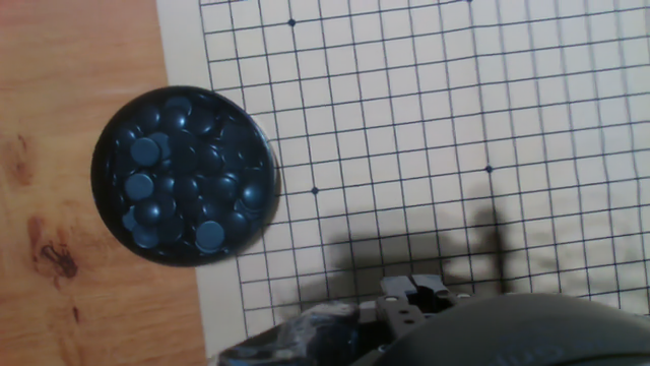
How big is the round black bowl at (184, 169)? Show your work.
Physical size ~ 13.0 cm
Edge pixels: (91, 176), (274, 176)
Size in pixels = 274 - 91 = 183 px
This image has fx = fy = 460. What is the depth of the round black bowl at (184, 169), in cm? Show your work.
Depth = focal length * physical size / size in pixels = 460 * 13.0 / 183 = 32.7 cm
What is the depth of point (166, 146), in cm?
33.8
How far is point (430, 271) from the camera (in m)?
0.38
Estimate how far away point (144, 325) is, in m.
0.38
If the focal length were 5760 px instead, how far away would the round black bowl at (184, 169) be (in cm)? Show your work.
Depth = focal length * physical size / size in pixels = 5760 * 13.0 / 183 = 409.2 cm
